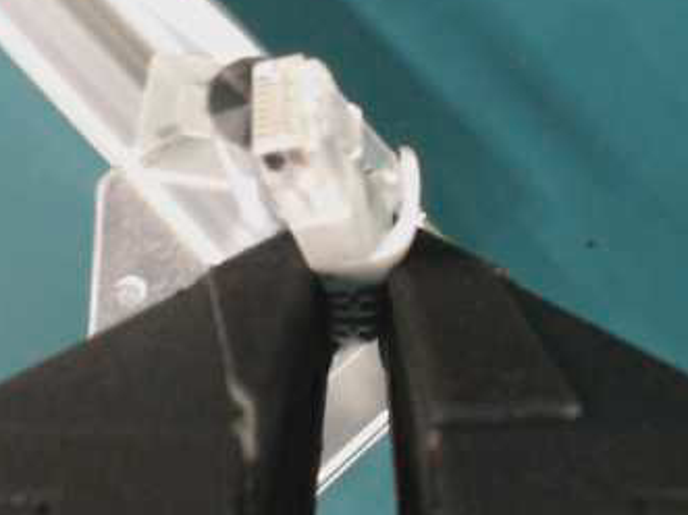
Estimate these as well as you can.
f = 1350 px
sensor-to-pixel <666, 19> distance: 234 mm
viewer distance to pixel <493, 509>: 80 mm
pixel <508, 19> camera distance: 235 mm
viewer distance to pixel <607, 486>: 82 mm
